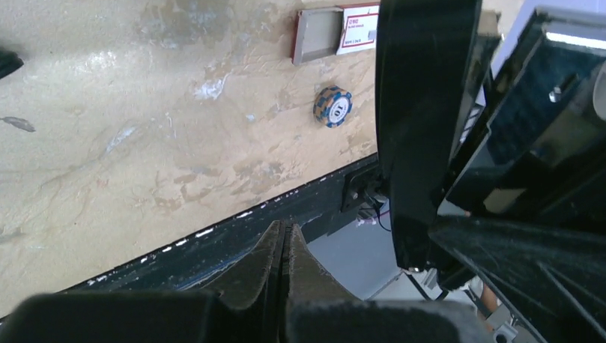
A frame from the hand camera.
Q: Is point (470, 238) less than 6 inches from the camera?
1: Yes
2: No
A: 1
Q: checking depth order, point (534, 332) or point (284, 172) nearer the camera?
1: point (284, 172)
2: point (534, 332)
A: 2
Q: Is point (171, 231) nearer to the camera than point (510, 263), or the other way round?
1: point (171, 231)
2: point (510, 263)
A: 2
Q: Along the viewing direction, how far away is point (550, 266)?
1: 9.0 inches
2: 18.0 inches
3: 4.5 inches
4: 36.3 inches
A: 3
